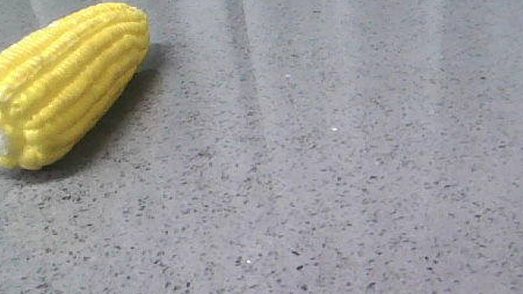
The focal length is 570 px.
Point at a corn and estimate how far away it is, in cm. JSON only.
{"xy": [44, 92], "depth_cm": 25.7}
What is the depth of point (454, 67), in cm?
35.4
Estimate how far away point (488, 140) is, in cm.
27.8
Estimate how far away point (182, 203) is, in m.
0.247
